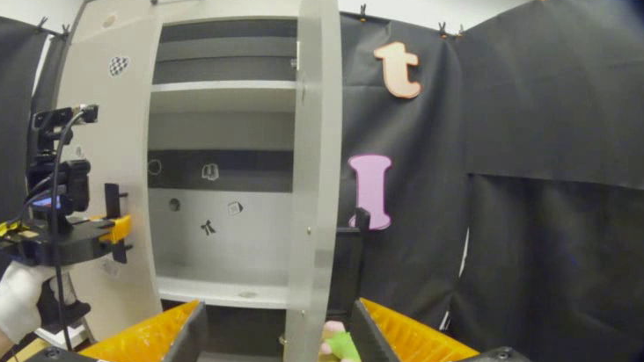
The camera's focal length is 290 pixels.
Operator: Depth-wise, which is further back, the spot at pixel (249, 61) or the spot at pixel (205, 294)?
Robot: The spot at pixel (249, 61).
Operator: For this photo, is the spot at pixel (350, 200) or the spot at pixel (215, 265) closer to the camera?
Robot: The spot at pixel (215, 265).
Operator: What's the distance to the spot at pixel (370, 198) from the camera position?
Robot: 119.4 centimetres.
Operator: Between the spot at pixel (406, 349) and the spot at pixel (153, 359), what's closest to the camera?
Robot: The spot at pixel (153, 359).
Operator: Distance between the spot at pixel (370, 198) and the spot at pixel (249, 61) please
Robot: 78.2 centimetres.
